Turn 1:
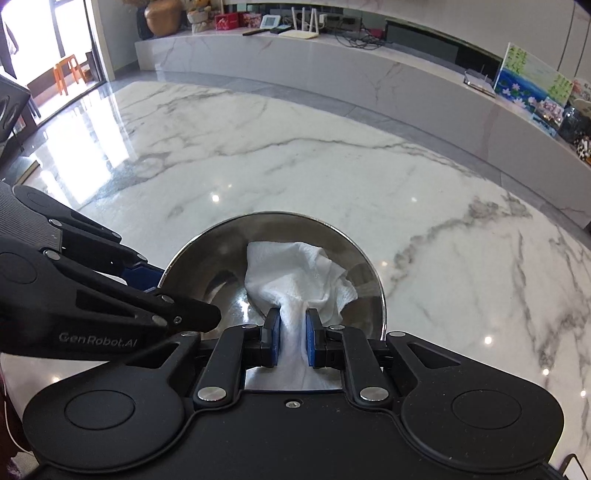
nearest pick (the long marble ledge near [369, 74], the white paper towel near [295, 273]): The white paper towel.
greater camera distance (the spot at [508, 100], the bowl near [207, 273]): The spot at [508, 100].
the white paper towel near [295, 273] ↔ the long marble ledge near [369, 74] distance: 1291 millimeters.
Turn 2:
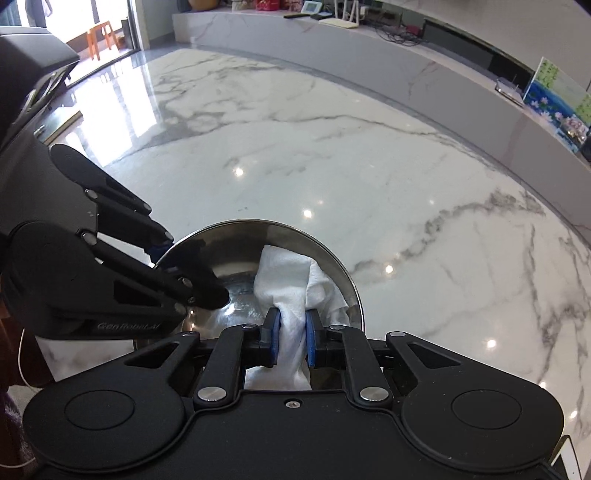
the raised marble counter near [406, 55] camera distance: 982 millimeters.
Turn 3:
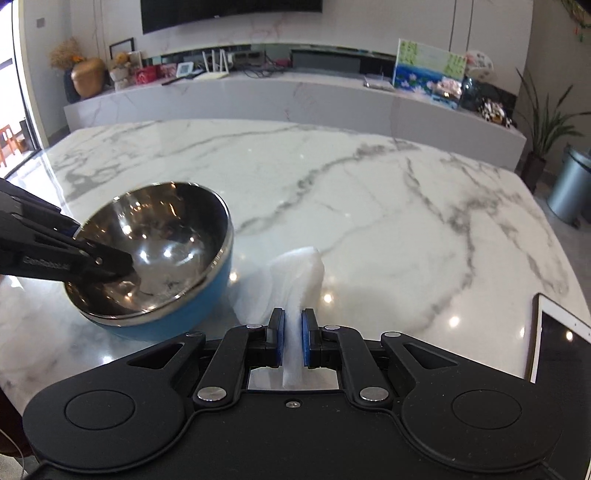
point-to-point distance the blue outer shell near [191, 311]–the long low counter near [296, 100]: 1400 millimeters.
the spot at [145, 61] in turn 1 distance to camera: 1720 millimeters.
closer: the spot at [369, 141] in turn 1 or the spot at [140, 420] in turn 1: The spot at [140, 420] in turn 1.
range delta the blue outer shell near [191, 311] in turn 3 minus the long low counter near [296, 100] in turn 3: -1149 millimeters.
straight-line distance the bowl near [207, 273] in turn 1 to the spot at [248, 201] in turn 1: 140 millimeters.
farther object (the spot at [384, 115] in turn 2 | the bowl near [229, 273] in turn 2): The spot at [384, 115] in turn 2.
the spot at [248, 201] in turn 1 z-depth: 287 millimeters.
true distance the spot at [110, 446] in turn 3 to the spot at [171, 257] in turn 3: 177 millimeters.
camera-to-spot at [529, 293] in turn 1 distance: 222 millimeters.
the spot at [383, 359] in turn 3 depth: 82 millimeters.
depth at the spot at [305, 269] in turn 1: 151 millimeters.
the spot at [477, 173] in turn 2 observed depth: 330 millimeters.
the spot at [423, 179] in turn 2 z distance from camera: 311 millimeters.
